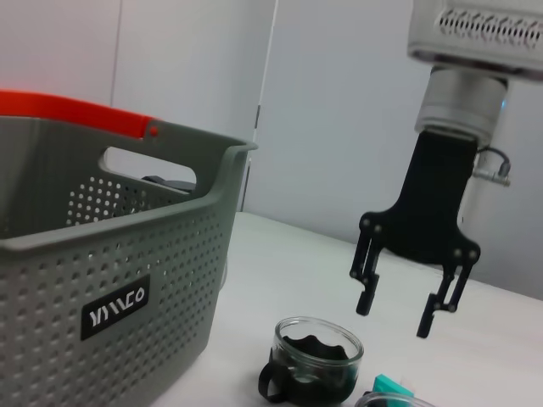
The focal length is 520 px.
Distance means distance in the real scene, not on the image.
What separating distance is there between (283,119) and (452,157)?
0.615 meters

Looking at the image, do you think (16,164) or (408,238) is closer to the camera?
(408,238)

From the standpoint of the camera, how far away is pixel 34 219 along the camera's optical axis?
532 mm

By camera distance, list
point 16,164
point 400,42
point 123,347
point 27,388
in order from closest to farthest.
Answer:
1. point 27,388
2. point 123,347
3. point 16,164
4. point 400,42

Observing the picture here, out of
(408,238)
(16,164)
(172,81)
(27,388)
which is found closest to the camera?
(27,388)

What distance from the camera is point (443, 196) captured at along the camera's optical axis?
14.72 inches

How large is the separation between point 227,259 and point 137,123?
0.918ft

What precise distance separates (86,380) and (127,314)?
0.043 meters

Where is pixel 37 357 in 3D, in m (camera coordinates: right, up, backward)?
(-0.114, -0.075, -0.260)

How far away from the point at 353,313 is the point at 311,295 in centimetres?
5.8

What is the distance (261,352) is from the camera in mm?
494

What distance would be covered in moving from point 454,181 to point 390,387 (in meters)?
0.177

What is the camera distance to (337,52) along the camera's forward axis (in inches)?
35.64

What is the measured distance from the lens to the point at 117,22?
1.982 ft

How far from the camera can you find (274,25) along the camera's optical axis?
938 millimetres

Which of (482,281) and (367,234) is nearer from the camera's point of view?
(367,234)

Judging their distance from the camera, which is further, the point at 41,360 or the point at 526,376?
the point at 526,376

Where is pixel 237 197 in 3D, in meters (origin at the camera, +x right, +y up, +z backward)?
(-0.025, 0.008, -0.436)

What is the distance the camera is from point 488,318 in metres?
0.694

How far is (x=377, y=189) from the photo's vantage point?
0.923 meters

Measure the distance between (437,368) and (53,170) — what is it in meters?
0.438

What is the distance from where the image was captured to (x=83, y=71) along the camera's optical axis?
0.579 m

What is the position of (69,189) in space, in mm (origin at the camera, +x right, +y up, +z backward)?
(-201, 18, -531)
